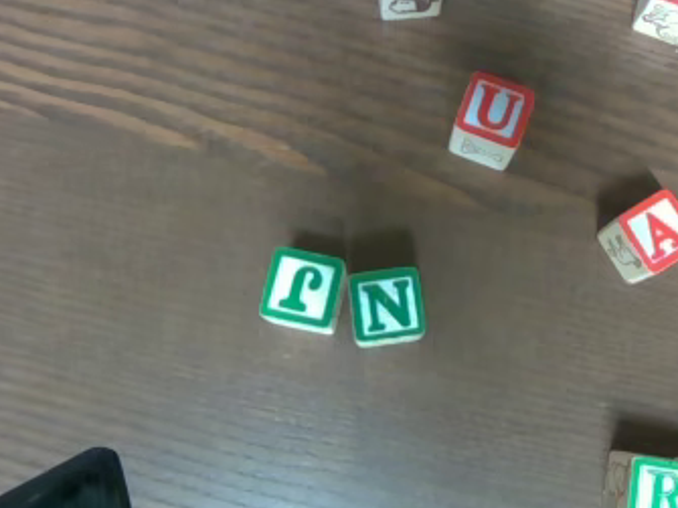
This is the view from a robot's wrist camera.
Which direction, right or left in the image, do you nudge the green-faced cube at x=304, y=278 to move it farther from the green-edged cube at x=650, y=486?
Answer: left
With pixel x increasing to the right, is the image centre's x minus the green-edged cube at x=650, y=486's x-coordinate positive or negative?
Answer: negative
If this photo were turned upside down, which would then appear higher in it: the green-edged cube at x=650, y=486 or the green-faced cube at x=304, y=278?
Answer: the green-edged cube
